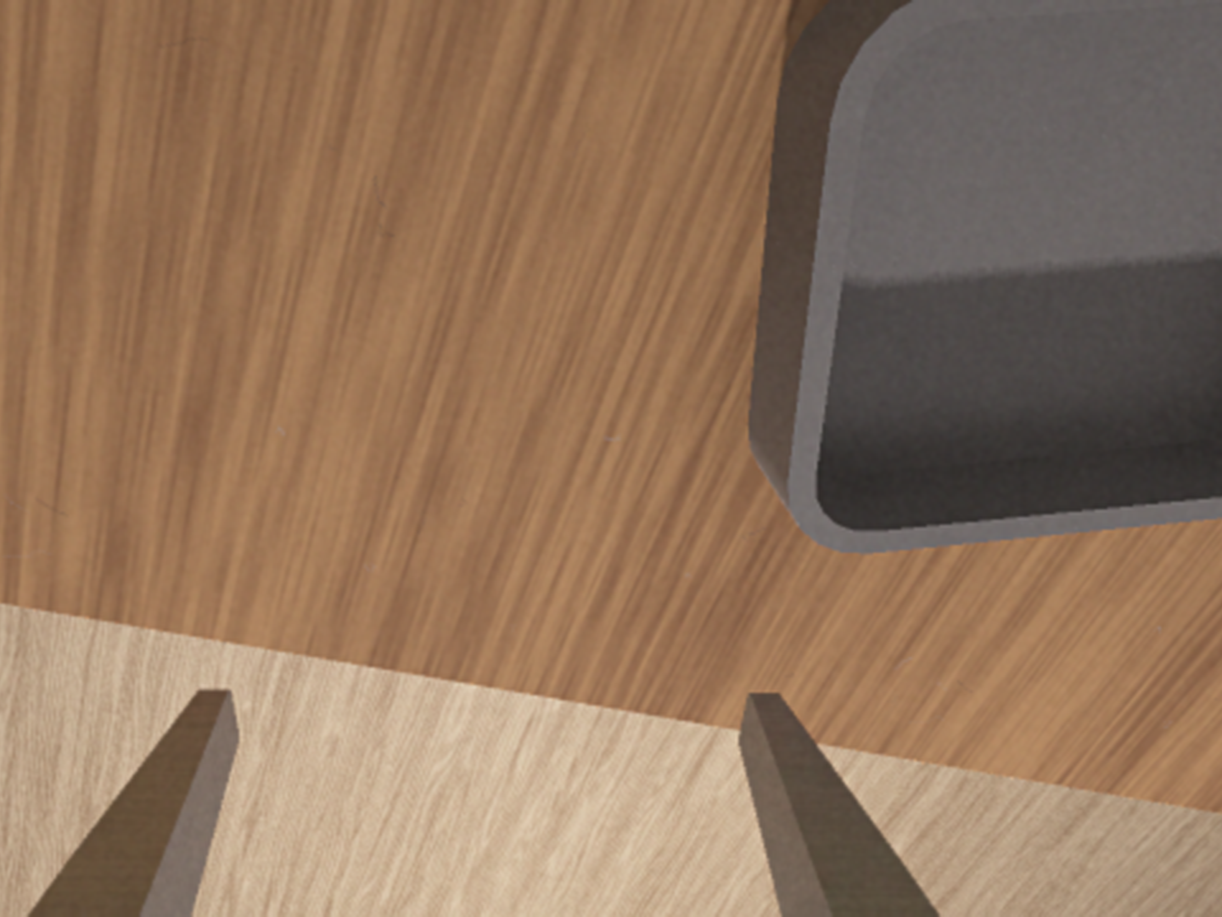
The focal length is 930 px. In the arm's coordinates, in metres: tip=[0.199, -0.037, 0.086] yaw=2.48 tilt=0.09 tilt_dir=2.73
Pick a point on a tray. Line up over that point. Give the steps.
Tray: at (1039, 268)
Going straight down, the gripper lands at: (457, 417)
Error right in the picture ≈ 0.138 m
Error up in the picture ≈ 0.036 m
Picture right, in the arm's axes = (cos(yaw), sin(yaw)) = (cos(2.48), sin(2.48)) = (-0.789, 0.614)
Picture up, in the arm's axes = (-sin(yaw), cos(yaw)) = (-0.614, -0.789)
Move = error right × picture right + error up × picture up = 0.138 × (-0.789, 0.614) + 0.036 × (-0.614, -0.789) = (-0.131, 0.056) m
Goal = tip + move = (0.199, -0.037) + (-0.131, 0.056) = (0.068, 0.019) m
Distance to move = √((-0.131)² + 0.056²) = 0.142 m
Already lined up (within 0.02 m)? 0.142 ≥ 0.02, so no
